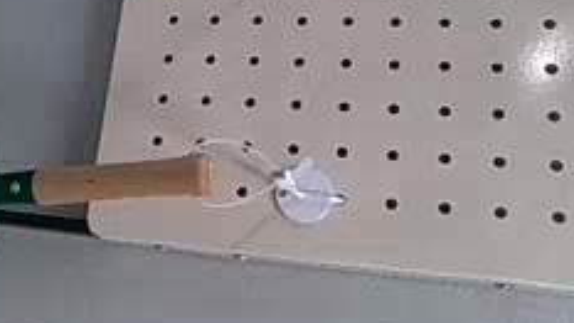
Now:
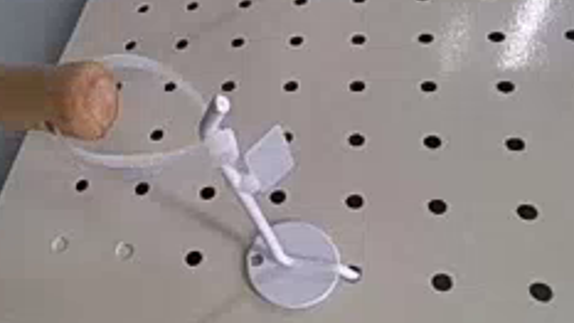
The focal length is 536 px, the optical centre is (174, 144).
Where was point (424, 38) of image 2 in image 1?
[395, 21]
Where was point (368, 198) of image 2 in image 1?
[350, 150]
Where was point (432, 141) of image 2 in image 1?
[393, 108]
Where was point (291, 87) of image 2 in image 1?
[299, 63]
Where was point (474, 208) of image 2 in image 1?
[414, 156]
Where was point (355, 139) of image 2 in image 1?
[344, 106]
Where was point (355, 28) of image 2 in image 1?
[346, 10]
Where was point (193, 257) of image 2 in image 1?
[241, 191]
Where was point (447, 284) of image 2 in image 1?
[394, 205]
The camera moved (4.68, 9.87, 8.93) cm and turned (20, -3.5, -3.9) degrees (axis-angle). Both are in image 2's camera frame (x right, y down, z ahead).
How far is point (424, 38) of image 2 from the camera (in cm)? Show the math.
In image 1: (395, 21)
Lens distortion: small
Without the rotation = (395, 21) rotated by (-20, 3.5, 3.9) degrees = (433, 226)
Parallax in y = 226 - 38 = 188 px
Pixels from centre = 226 - 144 = 82 px
Depth = (focal length · move down - pixels from centre · move ahead) / parallax = (536 · 9.87 - 82 · 8.93) / 188 = (5290.32 - 732.26) / 188 = 4558.06 / 188 = 24.2 cm
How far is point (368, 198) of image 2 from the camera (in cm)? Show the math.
In image 1: (350, 150)
Lens distortion: small
Without the rotation = (350, 150) rotated by (-20, 3.5, 3.9) degrees = (394, 363)
Parallax in y = 363 - 198 = 165 px
Pixels from centre = 363 - 144 = 219 px
Depth = (focal length · move down - pixels from centre · move ahead) / parallax = (536 · 9.87 - 219 · 8.93) / 165 = (5290.32 - 1955.67) / 165 = 3334.65 / 165 = 20.2 cm
